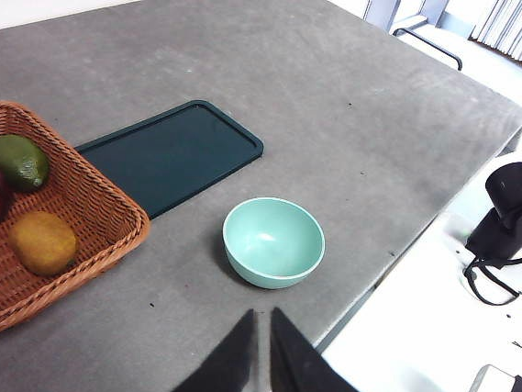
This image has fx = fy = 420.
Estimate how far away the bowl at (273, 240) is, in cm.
53.4
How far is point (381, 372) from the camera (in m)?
0.45
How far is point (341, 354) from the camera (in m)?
0.46
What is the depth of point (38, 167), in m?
0.49
